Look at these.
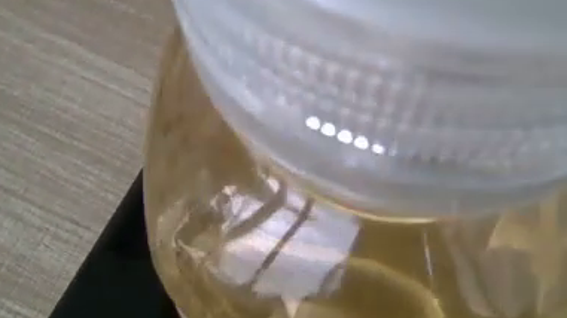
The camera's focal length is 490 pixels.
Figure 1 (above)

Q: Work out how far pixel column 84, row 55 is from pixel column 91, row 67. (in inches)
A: 0.3 inches
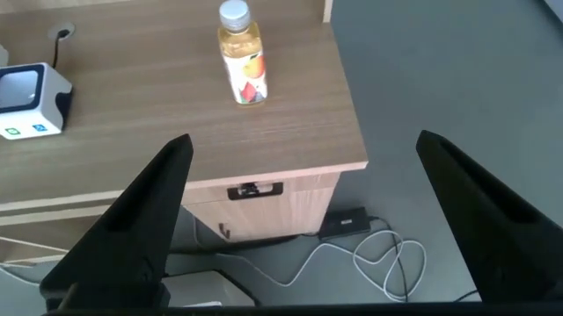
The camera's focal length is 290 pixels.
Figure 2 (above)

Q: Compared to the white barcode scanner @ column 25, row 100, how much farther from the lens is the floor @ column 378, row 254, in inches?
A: 25.5 inches
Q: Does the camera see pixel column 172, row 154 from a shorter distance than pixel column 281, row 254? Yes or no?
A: Yes
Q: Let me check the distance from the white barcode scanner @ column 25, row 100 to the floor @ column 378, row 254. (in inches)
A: 44.6 inches
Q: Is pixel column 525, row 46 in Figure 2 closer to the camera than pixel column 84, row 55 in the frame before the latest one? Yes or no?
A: No
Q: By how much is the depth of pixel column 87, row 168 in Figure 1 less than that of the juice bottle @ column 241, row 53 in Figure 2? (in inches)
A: 8.6 inches
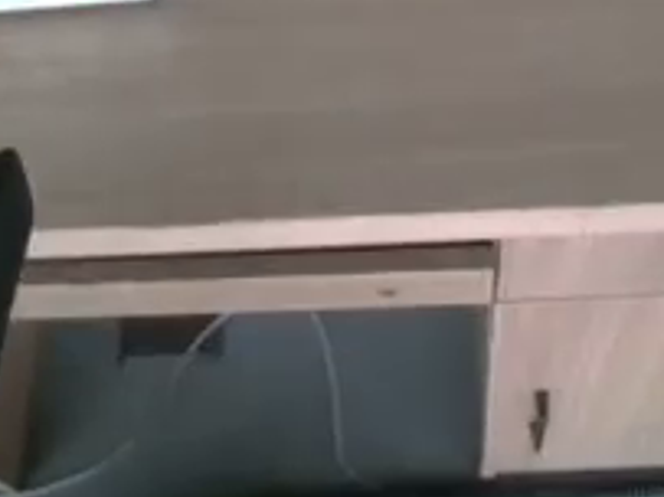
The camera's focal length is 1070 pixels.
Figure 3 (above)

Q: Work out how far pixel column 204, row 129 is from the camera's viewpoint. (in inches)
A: 19.2 inches
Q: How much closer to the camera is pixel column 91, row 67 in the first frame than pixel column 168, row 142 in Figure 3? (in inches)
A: 10.7 inches
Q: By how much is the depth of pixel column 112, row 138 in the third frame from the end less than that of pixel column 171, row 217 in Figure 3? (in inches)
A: 10.5 inches
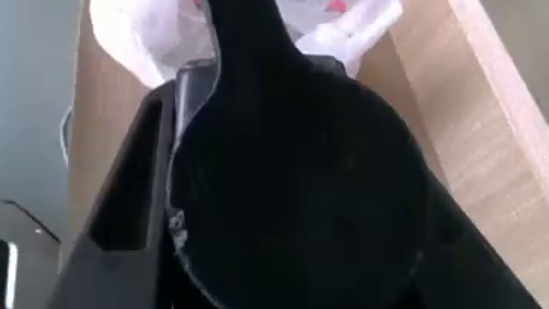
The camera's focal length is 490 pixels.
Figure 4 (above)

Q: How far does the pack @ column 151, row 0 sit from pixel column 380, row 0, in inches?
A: 10.6 inches
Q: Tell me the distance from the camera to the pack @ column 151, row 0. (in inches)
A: 22.4 inches
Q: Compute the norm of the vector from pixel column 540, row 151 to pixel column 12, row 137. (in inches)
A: 47.9 inches
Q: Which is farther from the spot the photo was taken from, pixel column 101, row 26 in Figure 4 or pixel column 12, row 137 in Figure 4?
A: Pixel column 12, row 137 in Figure 4
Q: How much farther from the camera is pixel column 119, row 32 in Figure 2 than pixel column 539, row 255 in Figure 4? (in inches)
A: 3.7 inches
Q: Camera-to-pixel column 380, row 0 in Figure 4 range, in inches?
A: 23.1 inches
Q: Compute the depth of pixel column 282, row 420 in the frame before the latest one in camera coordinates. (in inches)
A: 45.1 inches
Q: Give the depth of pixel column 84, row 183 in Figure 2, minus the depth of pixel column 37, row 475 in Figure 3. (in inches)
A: -27.4 inches
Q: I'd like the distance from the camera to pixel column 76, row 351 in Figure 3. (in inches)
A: 47.4 inches
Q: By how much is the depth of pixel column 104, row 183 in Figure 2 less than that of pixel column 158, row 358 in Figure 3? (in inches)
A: 28.9 inches
